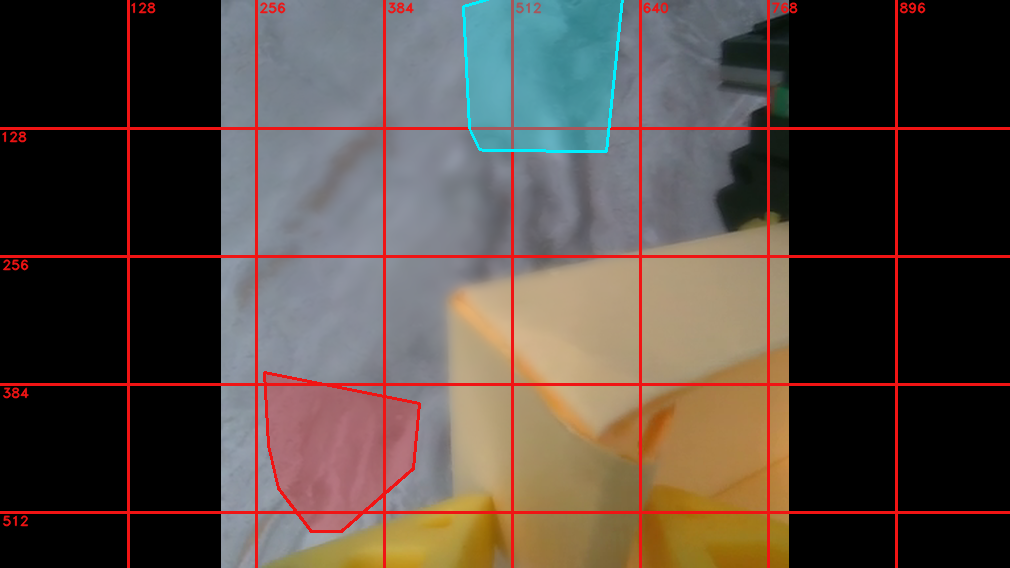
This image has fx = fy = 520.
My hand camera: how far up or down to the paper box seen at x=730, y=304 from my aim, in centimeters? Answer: up: 3.8
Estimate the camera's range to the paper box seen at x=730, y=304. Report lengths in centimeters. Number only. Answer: 8.3
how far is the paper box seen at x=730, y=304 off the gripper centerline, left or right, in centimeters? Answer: right: 2.6
